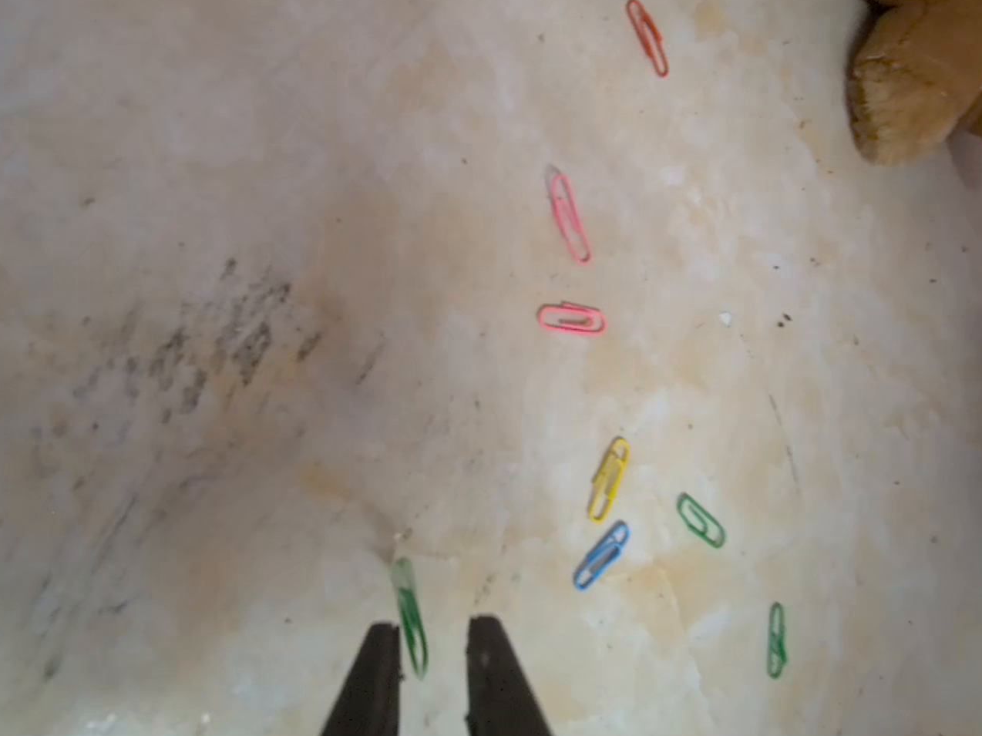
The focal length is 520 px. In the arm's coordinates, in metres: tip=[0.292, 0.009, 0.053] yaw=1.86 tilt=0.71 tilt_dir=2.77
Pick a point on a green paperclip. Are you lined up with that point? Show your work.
Green paperclip: at (405, 584)
Spot straight below the gripper: (350, 573)
Offset right in the picture ≈ 0.016 m
Offset up in the picture ≈ -0.005 m
Picture right, in the arm's axes = (cos(yaw), sin(yaw)) = (cos(1.86), sin(1.86)) = (-0.285, 0.958)
Picture up, in the arm's axes = (-sin(yaw), cos(yaw)) = (-0.958, -0.285)
Move = offset right × picture right + offset up × picture up = 0.016 × (-0.285, 0.958) + (-0.005) × (-0.958, -0.285) = (0.000, 0.017) m
New position = tip + move = (0.292, 0.009) + (0.000, 0.017) = (0.292, 0.026) m
Distance to move = √(0.000² + 0.017²) = 0.017 m
Lined up (within 0.02 m)? 0.017 < 0.02, so yes
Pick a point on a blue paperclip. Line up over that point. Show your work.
Blue paperclip: at (605, 552)
Spot straight below the gripper: (350, 573)
Offset right in the picture ≈ 0.089 m
Offset up in the picture ≈ -0.007 m, after correcting for the viewing angle (in raw pixels, the point is above the landing spot)
Picture right, in the arm's axes = (cos(yaw), sin(yaw)) = (cos(1.86), sin(1.86)) = (-0.285, 0.958)
Picture up, in the arm's axes = (-sin(yaw), cos(yaw)) = (-0.958, -0.285)
Move = offset right × picture right + offset up × picture up = 0.089 × (-0.285, 0.958) + (-0.007) × (-0.958, -0.285) = (-0.019, 0.087) m
New position = tip + move = (0.292, 0.009) + (-0.019, 0.087) = (0.273, 0.096) m
Distance to move = √((-0.019)² + 0.087²) = 0.089 m
Lined up already (within 0.02 m)? 0.089 ≥ 0.02, so no
